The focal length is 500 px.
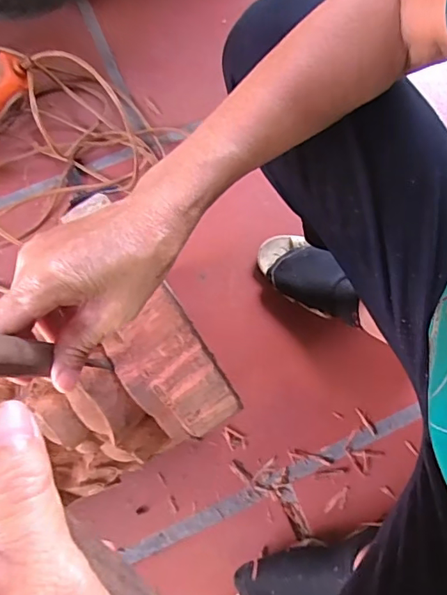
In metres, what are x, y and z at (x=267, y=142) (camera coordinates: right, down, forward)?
(0.029, -0.099, 0.311)

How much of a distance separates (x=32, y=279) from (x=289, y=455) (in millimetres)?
471

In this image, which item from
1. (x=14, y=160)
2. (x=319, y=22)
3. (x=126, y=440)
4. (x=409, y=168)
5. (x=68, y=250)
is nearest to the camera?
(x=68, y=250)

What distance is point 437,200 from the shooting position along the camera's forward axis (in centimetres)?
40.0

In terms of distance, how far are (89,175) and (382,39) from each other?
0.54 meters

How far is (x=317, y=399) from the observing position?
0.67m

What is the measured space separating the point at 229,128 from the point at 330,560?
0.49m

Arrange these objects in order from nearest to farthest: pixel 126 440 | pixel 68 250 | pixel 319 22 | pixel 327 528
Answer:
pixel 68 250 < pixel 319 22 < pixel 126 440 < pixel 327 528

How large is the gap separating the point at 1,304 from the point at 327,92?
23.3cm

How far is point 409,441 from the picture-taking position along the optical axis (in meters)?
0.64

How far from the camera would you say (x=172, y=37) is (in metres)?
0.82

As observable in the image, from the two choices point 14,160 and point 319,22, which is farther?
point 14,160

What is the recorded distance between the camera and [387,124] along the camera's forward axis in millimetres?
358

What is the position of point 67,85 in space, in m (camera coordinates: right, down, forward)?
(-0.243, -0.336, 0.790)

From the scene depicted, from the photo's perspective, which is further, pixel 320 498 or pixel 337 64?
pixel 320 498

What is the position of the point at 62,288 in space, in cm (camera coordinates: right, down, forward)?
(-8.4, -0.6, 27.5)

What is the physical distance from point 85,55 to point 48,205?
0.843 feet

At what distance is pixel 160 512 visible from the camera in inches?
25.59

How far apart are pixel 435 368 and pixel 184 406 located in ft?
0.61

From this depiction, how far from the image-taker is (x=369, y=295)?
0.46m

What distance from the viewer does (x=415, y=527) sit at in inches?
16.02

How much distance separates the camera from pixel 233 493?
0.65m
